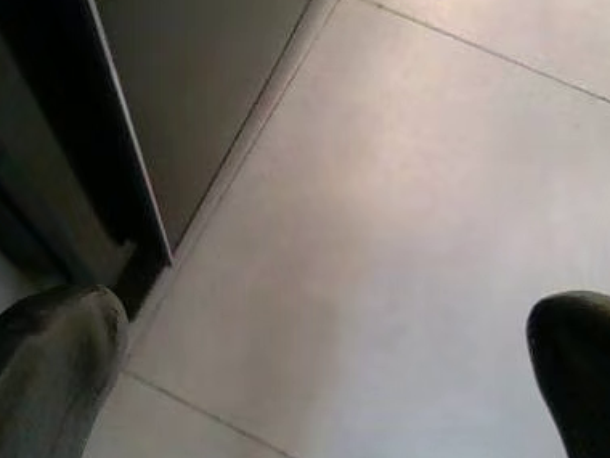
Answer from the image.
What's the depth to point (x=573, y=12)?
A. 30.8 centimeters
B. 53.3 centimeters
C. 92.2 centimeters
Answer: C. 92.2 centimeters
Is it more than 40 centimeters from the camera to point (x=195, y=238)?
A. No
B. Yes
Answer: B. Yes
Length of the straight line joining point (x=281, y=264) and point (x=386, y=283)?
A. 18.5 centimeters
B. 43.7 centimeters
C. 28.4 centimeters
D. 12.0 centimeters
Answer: D. 12.0 centimeters
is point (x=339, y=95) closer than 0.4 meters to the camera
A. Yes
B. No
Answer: B. No
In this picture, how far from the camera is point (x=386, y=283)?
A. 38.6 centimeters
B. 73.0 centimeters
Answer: B. 73.0 centimeters
